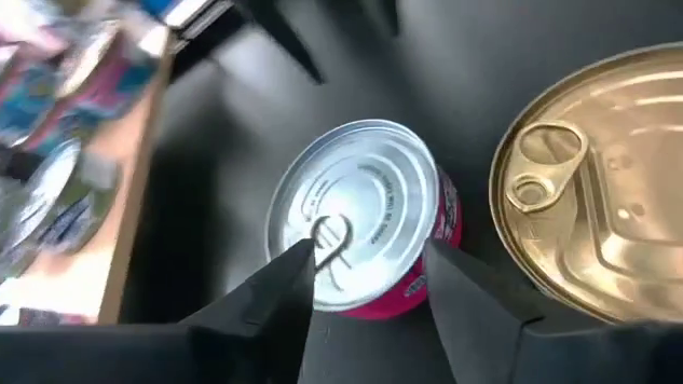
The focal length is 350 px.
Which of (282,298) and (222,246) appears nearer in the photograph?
(282,298)

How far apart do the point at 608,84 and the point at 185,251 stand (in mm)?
255

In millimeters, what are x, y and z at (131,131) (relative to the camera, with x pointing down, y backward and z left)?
(-52, -298, 180)

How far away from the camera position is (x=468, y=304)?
7.6 centimetres

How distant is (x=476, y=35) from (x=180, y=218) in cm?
24.1

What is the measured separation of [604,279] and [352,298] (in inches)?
2.84

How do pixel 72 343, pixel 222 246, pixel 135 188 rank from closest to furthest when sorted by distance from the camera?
pixel 72 343
pixel 222 246
pixel 135 188

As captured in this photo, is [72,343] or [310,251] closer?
[72,343]

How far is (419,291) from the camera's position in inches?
5.05

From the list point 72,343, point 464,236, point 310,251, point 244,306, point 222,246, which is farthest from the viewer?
point 222,246

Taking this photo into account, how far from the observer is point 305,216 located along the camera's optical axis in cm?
15.3

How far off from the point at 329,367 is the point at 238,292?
0.336 feet

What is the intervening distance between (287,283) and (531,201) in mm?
76

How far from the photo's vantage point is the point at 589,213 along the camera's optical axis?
0.094 m

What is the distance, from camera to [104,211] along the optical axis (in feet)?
0.821

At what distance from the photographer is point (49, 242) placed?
24.2cm

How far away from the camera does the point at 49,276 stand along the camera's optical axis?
26.6 cm

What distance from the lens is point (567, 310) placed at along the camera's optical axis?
6.4 cm

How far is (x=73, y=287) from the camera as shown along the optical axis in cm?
23.4

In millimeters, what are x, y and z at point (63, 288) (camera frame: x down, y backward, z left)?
(68, -243, 196)

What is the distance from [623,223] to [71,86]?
38.6 cm

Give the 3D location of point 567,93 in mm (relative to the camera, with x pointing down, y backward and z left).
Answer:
(-31, -109, -71)

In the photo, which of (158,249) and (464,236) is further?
(158,249)
